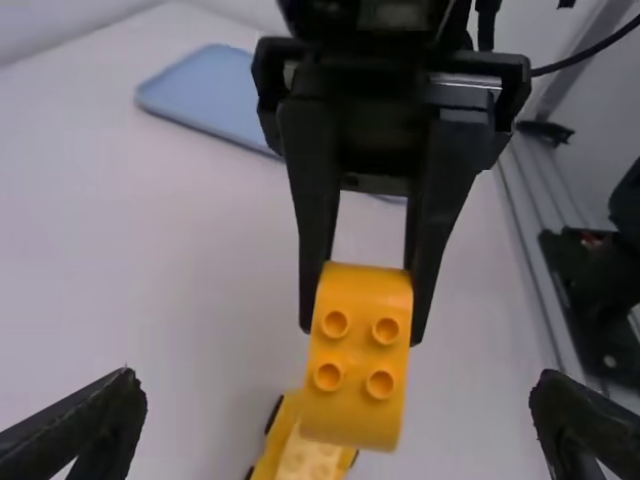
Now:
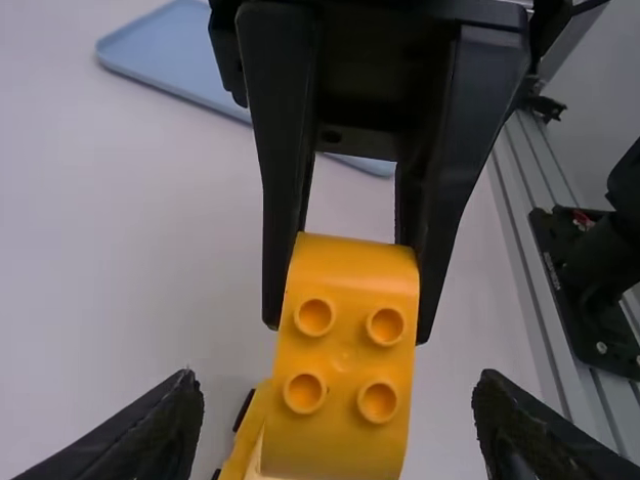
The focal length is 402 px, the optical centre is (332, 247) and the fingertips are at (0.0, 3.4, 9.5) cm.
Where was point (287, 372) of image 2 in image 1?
[316, 362]
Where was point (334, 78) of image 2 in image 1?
[355, 138]
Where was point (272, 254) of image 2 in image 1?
[306, 277]
